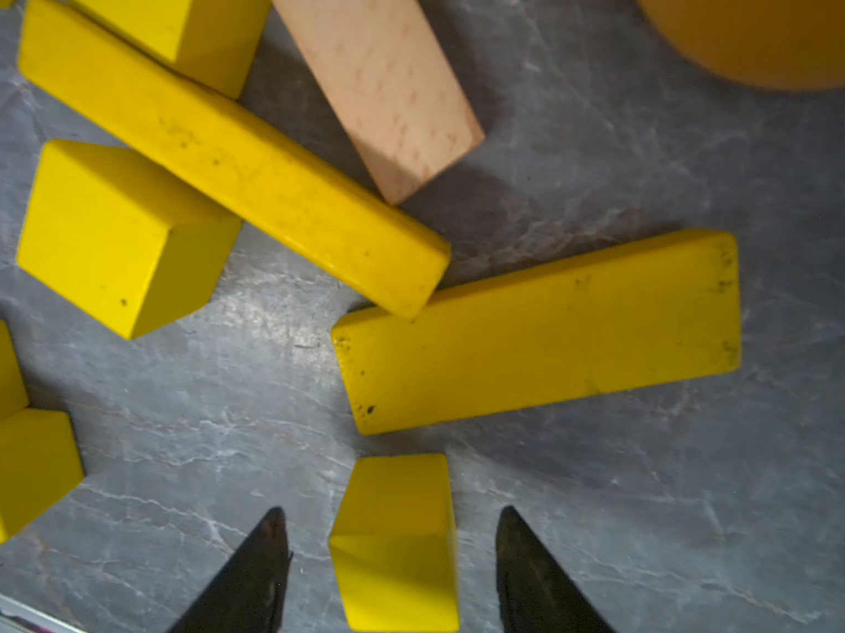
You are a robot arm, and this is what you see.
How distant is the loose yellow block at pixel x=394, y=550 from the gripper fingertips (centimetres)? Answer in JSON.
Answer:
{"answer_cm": 0.5}
